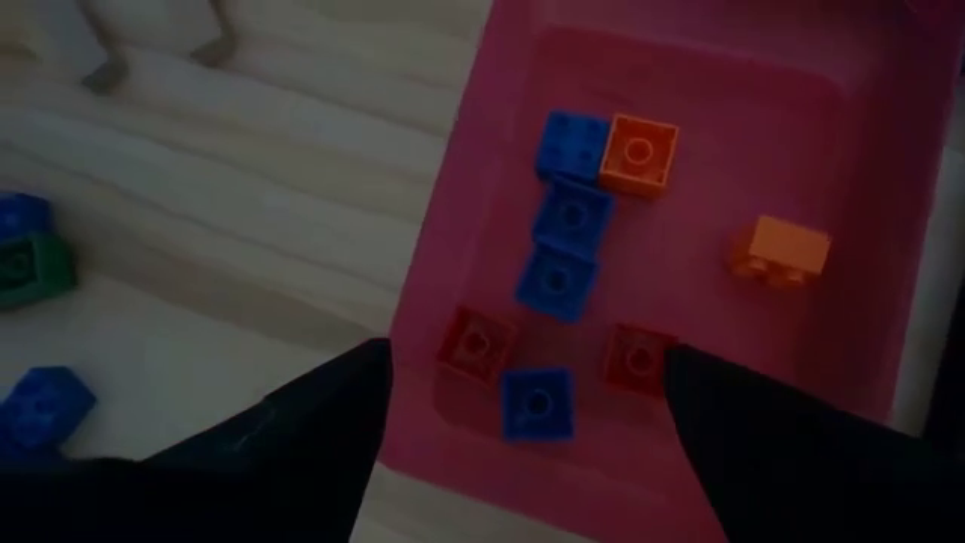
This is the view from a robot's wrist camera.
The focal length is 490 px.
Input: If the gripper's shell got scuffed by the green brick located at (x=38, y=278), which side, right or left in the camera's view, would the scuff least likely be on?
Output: right
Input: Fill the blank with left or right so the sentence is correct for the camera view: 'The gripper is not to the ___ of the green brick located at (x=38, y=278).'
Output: left
